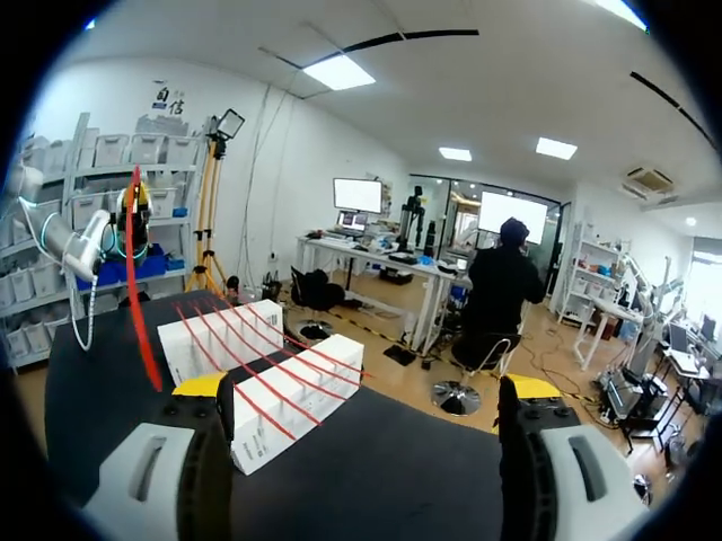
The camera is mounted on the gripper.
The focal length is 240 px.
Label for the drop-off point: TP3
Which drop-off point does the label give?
The label gives TP3 as the drop-off point.
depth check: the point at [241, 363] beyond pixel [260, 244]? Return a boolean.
False
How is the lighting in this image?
Bright, from ceiling lights and a window
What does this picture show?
A wide-angle view of a bright workroom, with red strands strung across two white boxes on a dark table, a robot arm to the left, and a person in dark clothing seated at a desk with their back to the camera.
